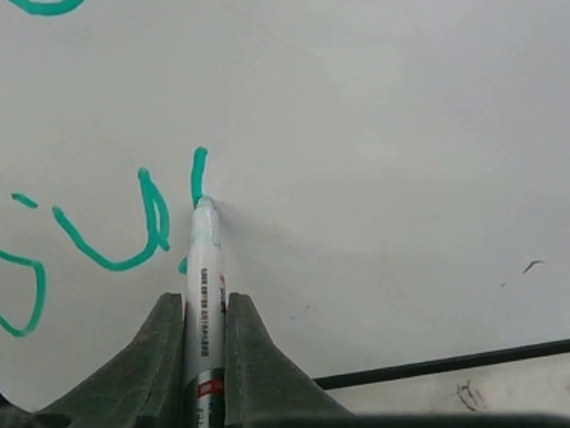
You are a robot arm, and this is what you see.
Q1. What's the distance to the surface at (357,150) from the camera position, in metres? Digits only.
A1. 0.182

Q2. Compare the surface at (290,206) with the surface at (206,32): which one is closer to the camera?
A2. surface at (206,32)

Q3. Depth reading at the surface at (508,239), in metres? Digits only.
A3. 0.202

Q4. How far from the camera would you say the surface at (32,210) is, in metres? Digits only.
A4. 0.180

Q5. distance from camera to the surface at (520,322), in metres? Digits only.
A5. 0.218

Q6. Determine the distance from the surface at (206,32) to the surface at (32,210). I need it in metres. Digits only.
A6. 0.076

